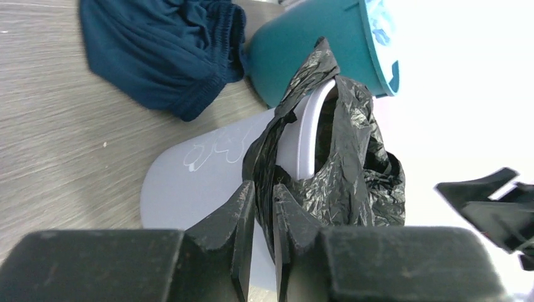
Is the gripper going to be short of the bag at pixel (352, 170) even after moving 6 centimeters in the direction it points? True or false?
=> false
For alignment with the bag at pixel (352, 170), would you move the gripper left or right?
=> Right, judging by the image.
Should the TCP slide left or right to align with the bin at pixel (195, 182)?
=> Left, I think.
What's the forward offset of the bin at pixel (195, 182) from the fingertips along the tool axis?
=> About 8.1 centimeters along the axis.
